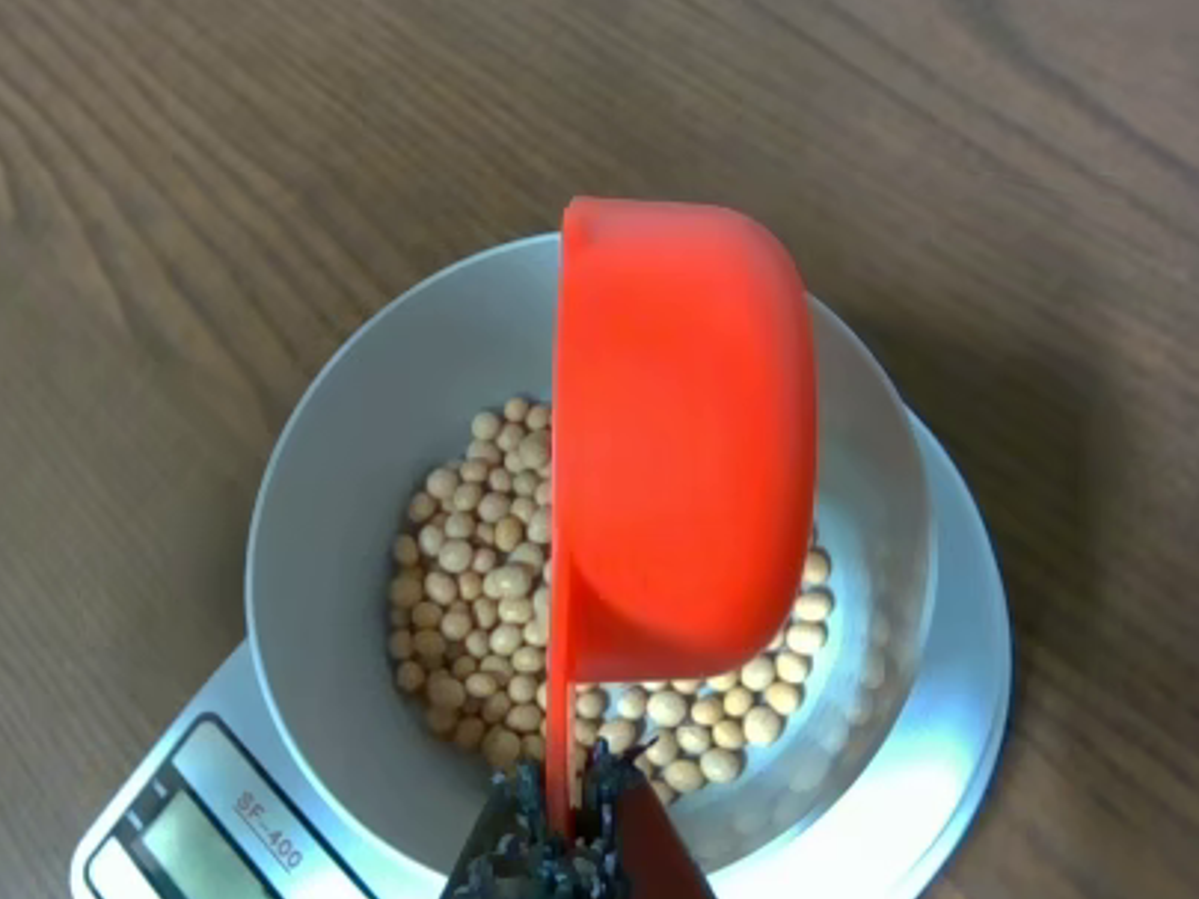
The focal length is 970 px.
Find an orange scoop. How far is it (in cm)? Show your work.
Position in the image: (687, 354)
Edge pixels: (553, 514), (811, 520)
Span in the image = √((811 − 553)² + (520 − 514)²) = 258 px
Physical span ≈ 2.7 cm
Distance = focal length × physical span ÷ span in the image = 970 × 2.7 ÷ 258 = 10.2 cm
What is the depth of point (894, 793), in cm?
18.1
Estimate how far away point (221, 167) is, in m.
0.320
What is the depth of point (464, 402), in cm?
20.6
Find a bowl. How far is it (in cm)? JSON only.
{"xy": [449, 351], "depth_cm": 19.5}
